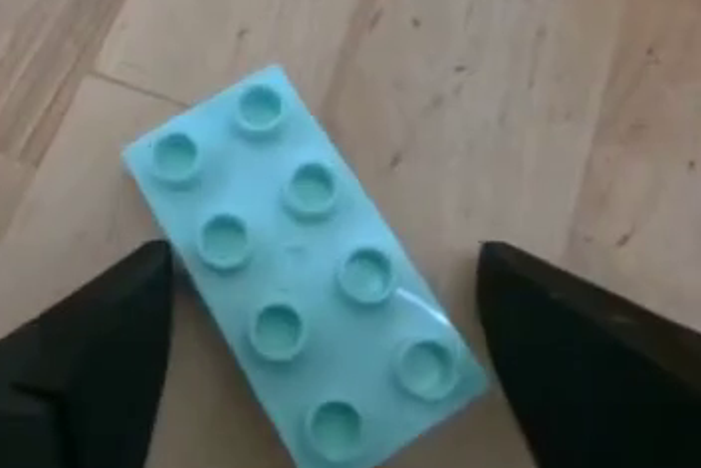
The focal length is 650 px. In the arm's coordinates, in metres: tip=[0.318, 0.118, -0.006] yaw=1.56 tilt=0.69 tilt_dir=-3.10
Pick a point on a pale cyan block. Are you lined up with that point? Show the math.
Pale cyan block: at (299, 275)
Going straight down, the gripper lands at: (331, 267)
Offset right in the image ≈ -0.005 m
Offset up in the image ≈ -0.003 m
Image right, in the arm's axes = (cos(yaw), sin(yaw)) = (cos(1.56), sin(1.56)) = (0.011, 1.000)
Image up, in the arm's axes = (-sin(yaw), cos(yaw)) = (-1.000, 0.011)
Move = offset right * image right + offset up * image up = -0.005 * (0.011, 1.000) + (-0.003) * (-1.000, 0.011) = (0.003, -0.005) m
New position = tip + move = (0.318, 0.118) + (0.003, -0.005) = (0.321, 0.113) m
Distance to move = sqrt(0.003^2 + (-0.005)^2) = 0.006 m
Lined up (within 0.02 m)? 0.006 < 0.02, so yes
